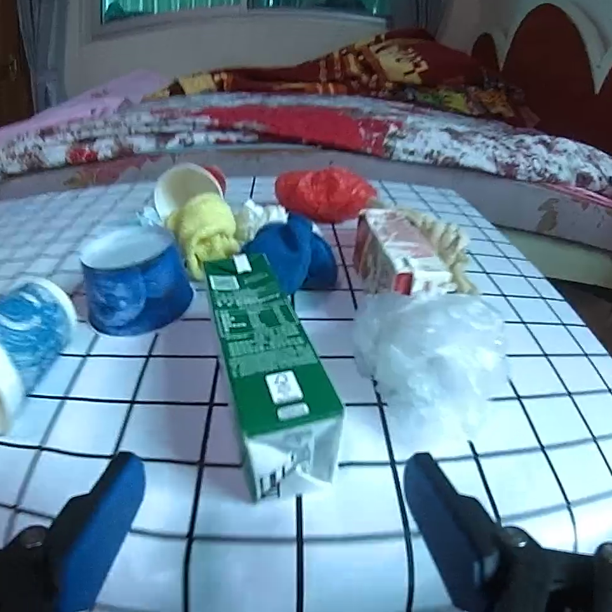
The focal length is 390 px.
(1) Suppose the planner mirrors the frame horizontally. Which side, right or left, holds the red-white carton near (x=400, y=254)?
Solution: Left
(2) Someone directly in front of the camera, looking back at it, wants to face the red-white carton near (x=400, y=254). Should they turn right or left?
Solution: Left
